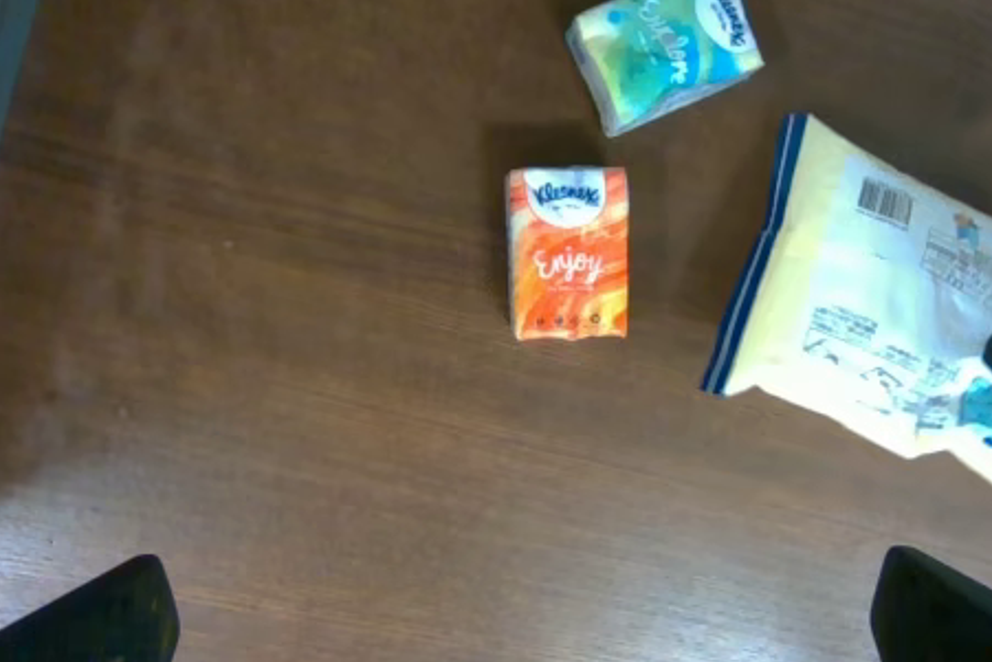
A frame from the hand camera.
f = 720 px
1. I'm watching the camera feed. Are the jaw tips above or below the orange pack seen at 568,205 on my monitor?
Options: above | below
below
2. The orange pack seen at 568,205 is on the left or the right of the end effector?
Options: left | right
right
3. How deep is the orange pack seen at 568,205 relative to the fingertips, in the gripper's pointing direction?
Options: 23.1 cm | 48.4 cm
23.1 cm
